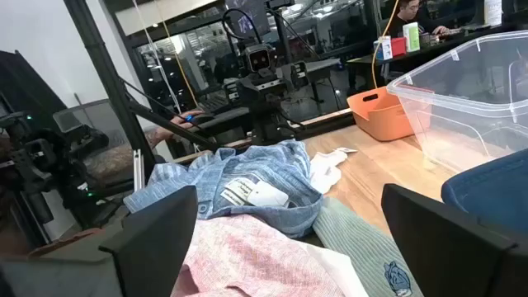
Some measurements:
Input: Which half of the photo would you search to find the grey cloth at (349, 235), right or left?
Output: right
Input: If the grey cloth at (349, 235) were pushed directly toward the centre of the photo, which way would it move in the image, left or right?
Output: left
